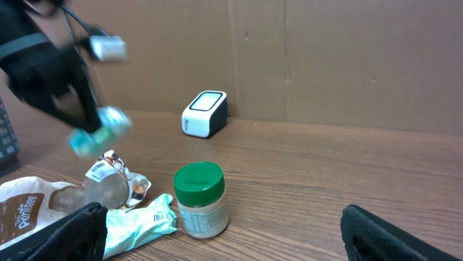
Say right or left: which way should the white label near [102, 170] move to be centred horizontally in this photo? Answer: right
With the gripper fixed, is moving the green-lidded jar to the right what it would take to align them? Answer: Yep
